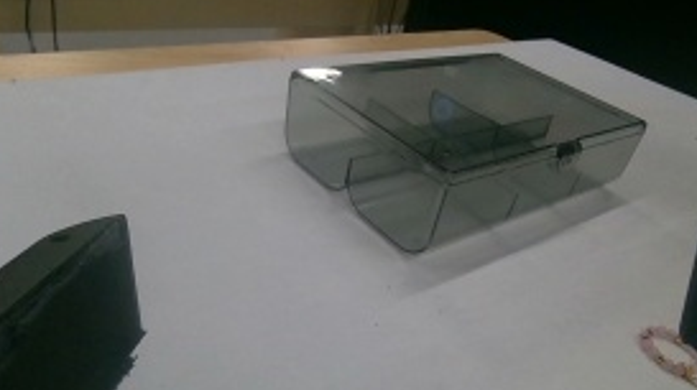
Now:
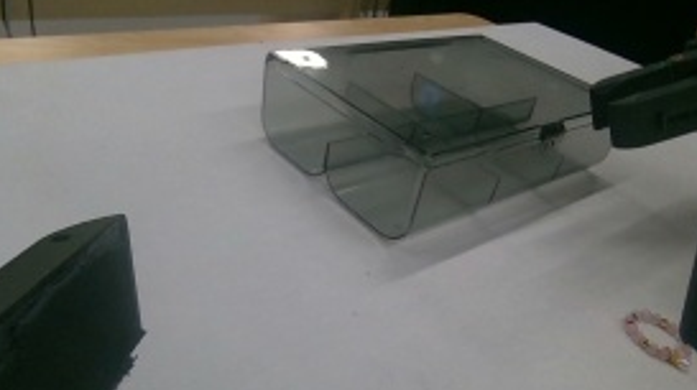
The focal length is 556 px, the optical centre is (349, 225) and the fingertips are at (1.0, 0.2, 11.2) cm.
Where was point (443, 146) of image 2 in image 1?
[462, 163]
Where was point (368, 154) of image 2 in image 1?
[389, 169]
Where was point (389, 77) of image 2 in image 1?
[408, 94]
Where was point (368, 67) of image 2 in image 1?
[389, 85]
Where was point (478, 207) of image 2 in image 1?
[496, 223]
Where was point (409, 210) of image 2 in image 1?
[430, 225]
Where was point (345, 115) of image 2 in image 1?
[366, 131]
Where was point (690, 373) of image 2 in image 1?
out of view
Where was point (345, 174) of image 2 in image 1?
[367, 189]
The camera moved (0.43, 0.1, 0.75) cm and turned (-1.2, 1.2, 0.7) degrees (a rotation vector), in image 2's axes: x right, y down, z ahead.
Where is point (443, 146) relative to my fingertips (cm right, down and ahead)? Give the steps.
In image 1: (462, 163)
Lens distortion: small
With the camera's turn undone = (462, 163) rotated by (1.2, -1.2, -0.7) degrees = (449, 150)
Shift in x = 449 - 443 = 6 px, too small to triangulate
Depth: about 23.6 cm
Right of the camera = (x - centre x) * depth / focal length = (443 - 349) * 23.6 / 556 = 4.0 cm
Down from the camera = (y - centre y) * depth / focal length = (146 - 225) * 23.6 / 556 = -3.4 cm
Offset = (right, down, depth) - fingertips = (4.0, -3.4, 23.6) - (1.0, 0.2, 11.2) = (3.0, -3.6, 12.4) cm
Is that point where the fingertips would close? no
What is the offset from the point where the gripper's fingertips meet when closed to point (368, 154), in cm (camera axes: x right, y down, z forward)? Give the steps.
In image 1: (389, 169)
Lens distortion: small, but the point shifts too little to triangulate reliably
Depth: about 24.8 cm
Right of the camera = (x - centre x) * depth / focal length = (368 - 349) * 24.8 / 556 = 0.8 cm
Down from the camera = (y - centre y) * depth / focal length = (154 - 225) * 24.8 / 556 = -3.2 cm
Offset = (right, down, depth) - fingertips = (0.8, -3.2, 24.8) - (1.0, 0.2, 11.2) = (-0.2, -3.4, 13.6) cm
Is that point where the fingertips would close? no
